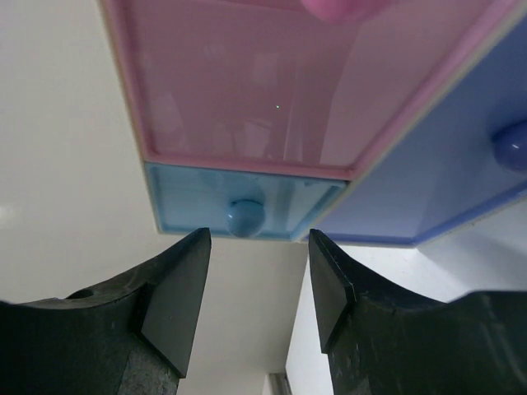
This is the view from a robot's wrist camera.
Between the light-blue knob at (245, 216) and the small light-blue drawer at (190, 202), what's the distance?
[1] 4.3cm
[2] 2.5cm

2

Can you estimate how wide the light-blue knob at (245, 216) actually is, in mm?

17mm

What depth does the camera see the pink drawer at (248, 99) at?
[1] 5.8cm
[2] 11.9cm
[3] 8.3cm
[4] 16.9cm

3

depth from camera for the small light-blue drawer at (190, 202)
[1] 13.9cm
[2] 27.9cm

1

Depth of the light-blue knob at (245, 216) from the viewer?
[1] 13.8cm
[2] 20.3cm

1

